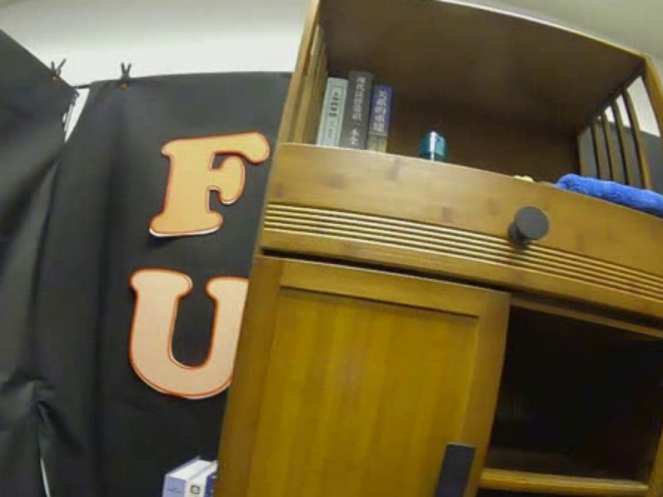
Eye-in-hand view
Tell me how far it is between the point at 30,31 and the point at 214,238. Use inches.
About 46.0 inches apart.
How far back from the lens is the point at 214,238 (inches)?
The point at 214,238 sits about 44.0 inches away.
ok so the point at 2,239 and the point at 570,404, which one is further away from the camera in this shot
That would be the point at 2,239.
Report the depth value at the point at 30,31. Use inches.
Its depth is about 50.2 inches.
